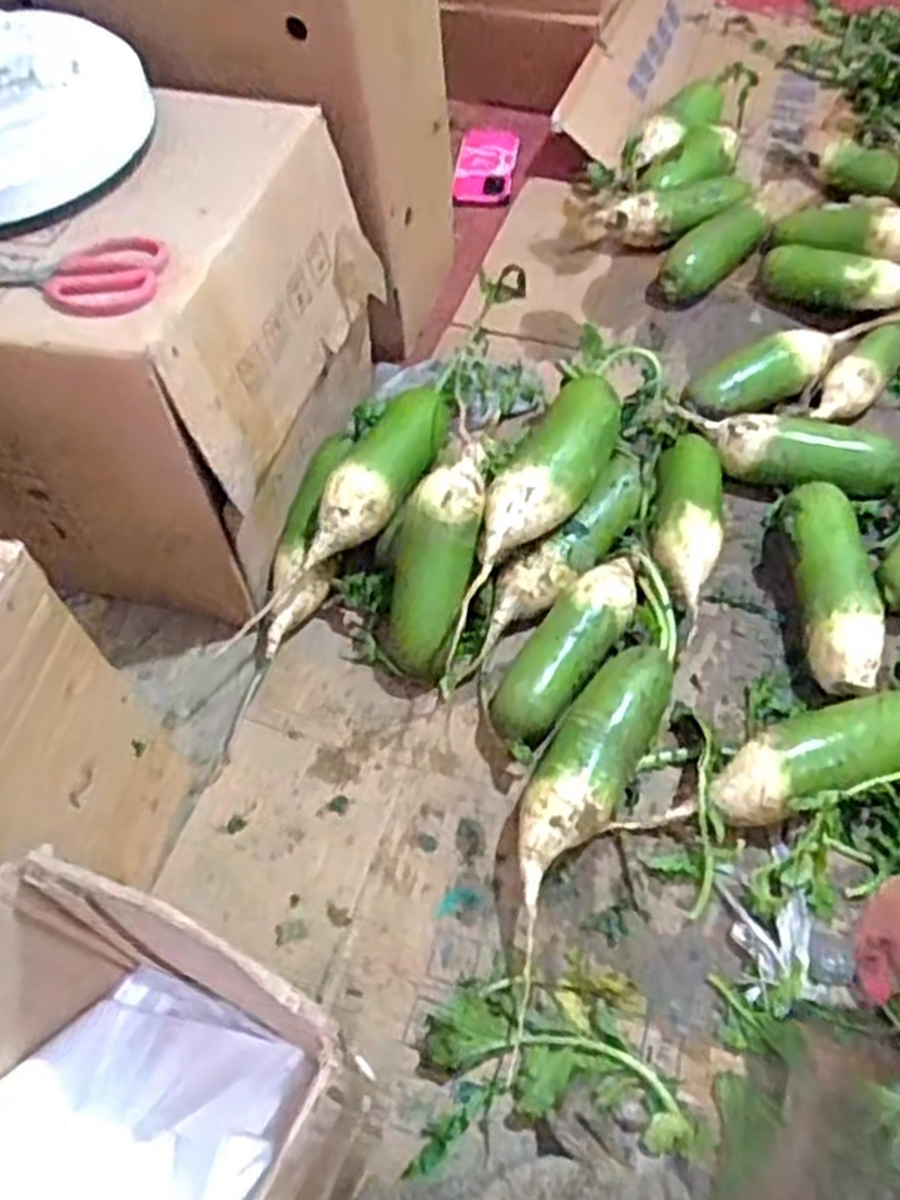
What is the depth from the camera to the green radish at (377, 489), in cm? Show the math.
Edge pixels: (440, 390), (305, 570)
Real size parallel to the image plane: about 20.2 cm
Size in the image = sqrt((440 - 305)^2 + (570 - 390)^2) = 225 px
Focal length: about 910 px
Distance = focal length * real size / size in the image = 910 * 20.2 / 225 = 81.7 cm
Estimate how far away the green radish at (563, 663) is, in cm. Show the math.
Edge pixels: (632, 564), (499, 738)
Real size parallel to the image plane: about 18.4 cm
Size in the image = sqrt((632 - 499)^2 + (738 - 564)^2) = 219 px
Distance = focal length * real size / size in the image = 910 * 18.4 / 219 = 76.5 cm
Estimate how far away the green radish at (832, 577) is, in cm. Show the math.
Edge pixels: (816, 482), (855, 695)
Real size parallel to the image plane: about 19.1 cm
Size in the image = sqrt((855 - 816)^2 + (695 - 482)^2) = 217 px
Distance = focal length * real size / size in the image = 910 * 19.1 / 217 = 80.1 cm
